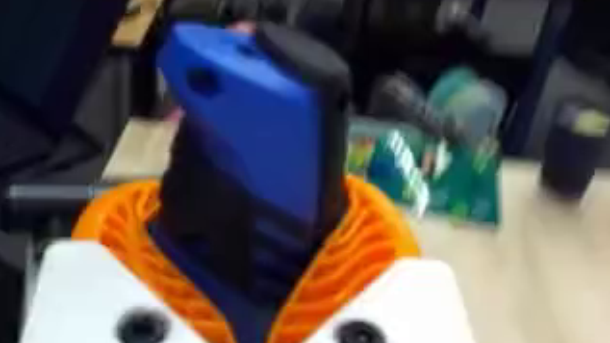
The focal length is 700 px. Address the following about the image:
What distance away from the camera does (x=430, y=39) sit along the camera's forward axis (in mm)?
2368

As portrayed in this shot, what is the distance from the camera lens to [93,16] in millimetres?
849

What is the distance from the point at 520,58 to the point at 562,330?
167.4 cm

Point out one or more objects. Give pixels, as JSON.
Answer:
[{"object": "screwdriver", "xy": [254, 155]}]

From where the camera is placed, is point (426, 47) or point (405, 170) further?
point (426, 47)

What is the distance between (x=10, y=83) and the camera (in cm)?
90.5

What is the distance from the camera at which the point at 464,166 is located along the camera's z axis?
901 mm

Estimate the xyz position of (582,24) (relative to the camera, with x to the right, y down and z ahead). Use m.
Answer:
(0.851, -0.459, 2.256)

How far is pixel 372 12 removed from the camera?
2547 millimetres

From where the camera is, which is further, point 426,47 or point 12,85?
point 426,47

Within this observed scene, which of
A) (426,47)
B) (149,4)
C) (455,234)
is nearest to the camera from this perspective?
(455,234)

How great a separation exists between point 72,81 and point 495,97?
0.69 metres

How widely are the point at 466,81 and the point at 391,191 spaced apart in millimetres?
438

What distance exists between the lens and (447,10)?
269.3 centimetres

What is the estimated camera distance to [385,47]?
2.37 meters

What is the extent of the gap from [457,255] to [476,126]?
0.47 metres

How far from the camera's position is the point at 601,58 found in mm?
2261

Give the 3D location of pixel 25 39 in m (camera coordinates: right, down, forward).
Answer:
(-0.374, -0.177, 0.906)
